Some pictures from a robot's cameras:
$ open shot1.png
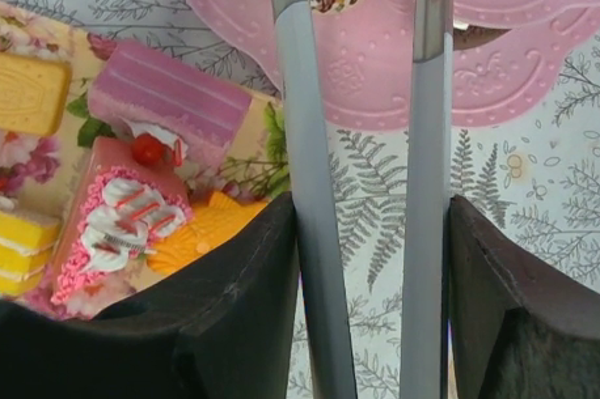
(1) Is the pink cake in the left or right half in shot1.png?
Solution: Left.
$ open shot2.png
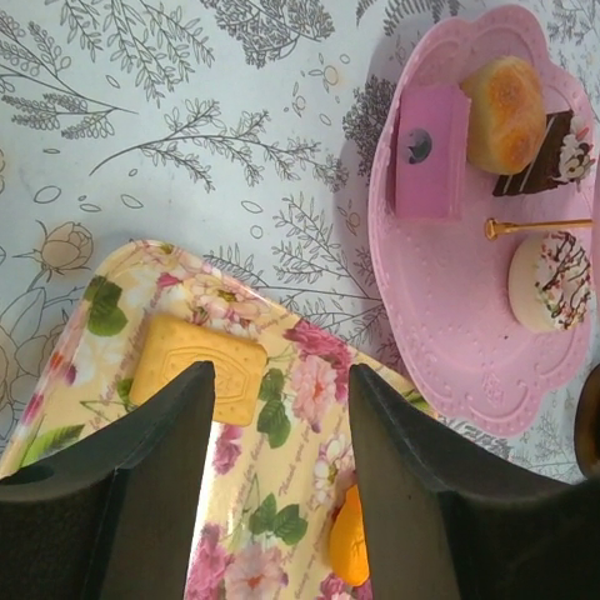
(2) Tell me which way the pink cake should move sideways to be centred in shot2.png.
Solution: Left.
